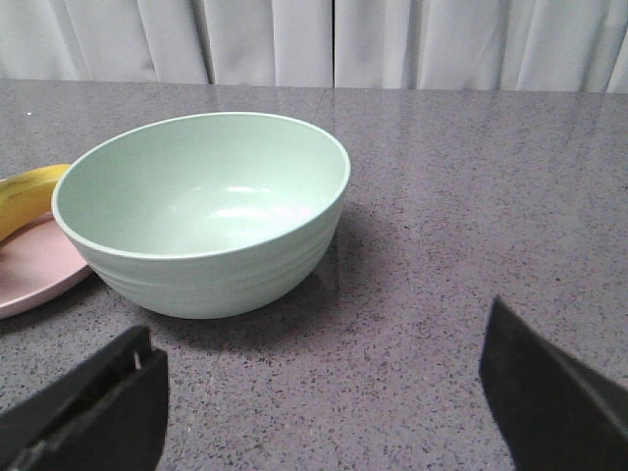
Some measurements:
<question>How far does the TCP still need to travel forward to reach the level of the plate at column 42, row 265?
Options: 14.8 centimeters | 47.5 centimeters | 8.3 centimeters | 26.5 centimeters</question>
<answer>26.5 centimeters</answer>
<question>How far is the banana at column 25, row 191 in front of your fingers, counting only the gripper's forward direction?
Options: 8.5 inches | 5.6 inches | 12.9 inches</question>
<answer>12.9 inches</answer>
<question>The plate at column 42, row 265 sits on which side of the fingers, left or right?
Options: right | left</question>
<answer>left</answer>
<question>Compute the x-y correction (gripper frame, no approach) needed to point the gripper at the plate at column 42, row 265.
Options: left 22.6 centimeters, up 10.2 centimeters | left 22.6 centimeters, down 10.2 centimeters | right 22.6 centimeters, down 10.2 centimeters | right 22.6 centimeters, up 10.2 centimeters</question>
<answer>left 22.6 centimeters, down 10.2 centimeters</answer>
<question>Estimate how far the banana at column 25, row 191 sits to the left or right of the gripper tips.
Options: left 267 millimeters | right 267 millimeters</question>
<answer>left 267 millimeters</answer>
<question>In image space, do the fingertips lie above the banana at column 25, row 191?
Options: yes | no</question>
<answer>no</answer>
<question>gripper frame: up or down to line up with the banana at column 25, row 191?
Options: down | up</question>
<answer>down</answer>
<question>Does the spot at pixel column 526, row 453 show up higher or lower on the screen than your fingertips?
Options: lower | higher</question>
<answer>lower</answer>
